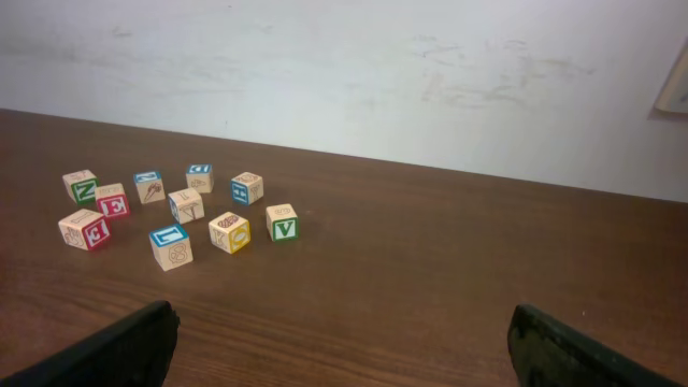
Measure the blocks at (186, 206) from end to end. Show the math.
Physical span ≈ 3.9 cm
Edge pixels: (182, 189), (190, 220)
Span in pixels = √((190 - 182)² + (220 - 189)²) = 32 px
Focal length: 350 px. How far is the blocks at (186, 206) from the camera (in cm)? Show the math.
Depth = focal length × physical span / span in pixels = 350 × 3.9 / 32 = 42.7 cm
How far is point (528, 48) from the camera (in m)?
0.506
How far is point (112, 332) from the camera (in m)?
0.072
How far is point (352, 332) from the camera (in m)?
0.298
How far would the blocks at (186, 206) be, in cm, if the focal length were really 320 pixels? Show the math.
Depth = focal length × physical span / span in pixels = 320 × 3.9 / 32 = 39.0 cm
